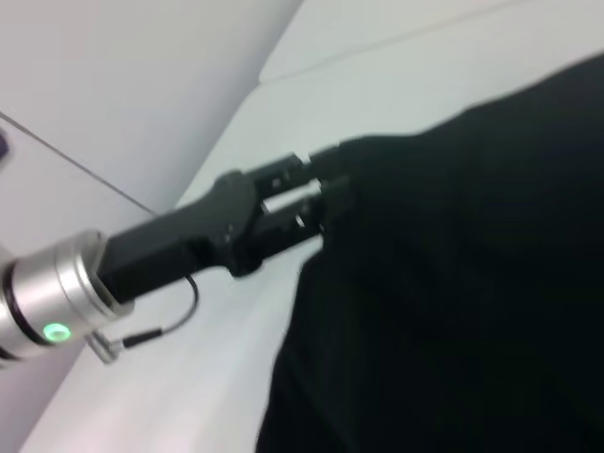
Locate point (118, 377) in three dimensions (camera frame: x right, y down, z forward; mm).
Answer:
(-181, 142, 552)

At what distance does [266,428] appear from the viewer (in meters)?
0.335

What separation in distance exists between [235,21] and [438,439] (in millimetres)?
669

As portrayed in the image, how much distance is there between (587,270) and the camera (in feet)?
0.807

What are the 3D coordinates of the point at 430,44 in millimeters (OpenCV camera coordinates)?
(100, -150, 469)

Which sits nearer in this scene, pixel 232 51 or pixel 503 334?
pixel 503 334

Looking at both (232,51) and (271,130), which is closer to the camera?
(271,130)

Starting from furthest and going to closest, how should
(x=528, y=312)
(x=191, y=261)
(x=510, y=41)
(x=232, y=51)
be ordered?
(x=232, y=51) > (x=510, y=41) > (x=191, y=261) > (x=528, y=312)

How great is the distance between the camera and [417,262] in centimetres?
30.7

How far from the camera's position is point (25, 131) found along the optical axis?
2.226 ft

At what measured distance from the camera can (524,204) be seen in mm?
280

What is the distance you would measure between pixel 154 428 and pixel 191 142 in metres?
0.435

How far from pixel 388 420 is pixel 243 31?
644mm

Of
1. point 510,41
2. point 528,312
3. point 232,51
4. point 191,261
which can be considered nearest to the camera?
point 528,312

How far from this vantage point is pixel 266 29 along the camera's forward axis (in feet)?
2.659

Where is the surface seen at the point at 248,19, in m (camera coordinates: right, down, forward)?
(-0.081, -0.289, 0.794)

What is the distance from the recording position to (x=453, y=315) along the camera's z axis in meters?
0.280

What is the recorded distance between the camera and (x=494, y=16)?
0.423m

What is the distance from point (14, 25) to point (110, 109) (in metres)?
0.137

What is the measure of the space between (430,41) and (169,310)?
1.118 ft

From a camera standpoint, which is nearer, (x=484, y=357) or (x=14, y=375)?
(x=484, y=357)

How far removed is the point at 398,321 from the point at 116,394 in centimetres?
33.8

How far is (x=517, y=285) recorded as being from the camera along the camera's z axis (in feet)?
0.871
